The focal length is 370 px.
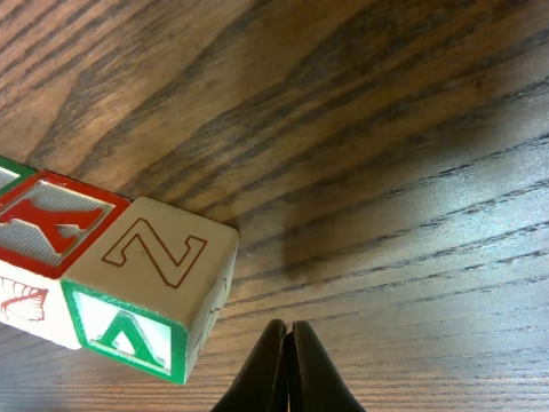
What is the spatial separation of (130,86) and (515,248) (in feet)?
0.299

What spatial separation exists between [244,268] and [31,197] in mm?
59

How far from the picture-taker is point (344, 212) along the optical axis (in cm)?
8.6

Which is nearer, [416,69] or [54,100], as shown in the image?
[416,69]

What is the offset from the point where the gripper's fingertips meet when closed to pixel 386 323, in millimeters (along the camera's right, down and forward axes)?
(29, -1, 10)

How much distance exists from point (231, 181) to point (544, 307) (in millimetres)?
80

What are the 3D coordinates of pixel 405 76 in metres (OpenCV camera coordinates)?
(0.023, -0.023, 0.065)

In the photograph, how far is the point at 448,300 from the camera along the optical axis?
9.3cm

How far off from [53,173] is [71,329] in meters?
0.044

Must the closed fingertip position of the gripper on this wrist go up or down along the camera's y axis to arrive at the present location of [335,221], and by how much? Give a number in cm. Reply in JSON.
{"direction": "up", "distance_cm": 3.1}

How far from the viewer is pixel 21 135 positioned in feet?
0.333

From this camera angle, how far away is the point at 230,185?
9.1cm

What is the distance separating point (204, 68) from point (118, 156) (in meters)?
0.036

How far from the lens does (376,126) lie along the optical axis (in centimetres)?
7.2

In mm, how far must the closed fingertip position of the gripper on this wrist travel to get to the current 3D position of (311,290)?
17

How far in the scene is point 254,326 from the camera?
125 millimetres

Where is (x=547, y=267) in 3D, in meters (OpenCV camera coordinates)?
(0.060, 0.013, 0.079)

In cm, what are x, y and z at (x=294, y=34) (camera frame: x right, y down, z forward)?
(0.4, -3.1, 6.6)

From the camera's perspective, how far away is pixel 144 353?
88 millimetres

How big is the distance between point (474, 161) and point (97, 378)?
0.205m

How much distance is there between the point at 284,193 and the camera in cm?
8.8

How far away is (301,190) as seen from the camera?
86mm

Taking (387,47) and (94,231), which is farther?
(94,231)

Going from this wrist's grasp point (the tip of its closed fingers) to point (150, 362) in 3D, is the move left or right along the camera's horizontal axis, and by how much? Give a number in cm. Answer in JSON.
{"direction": "left", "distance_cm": 3.3}

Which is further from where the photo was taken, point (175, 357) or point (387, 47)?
point (175, 357)
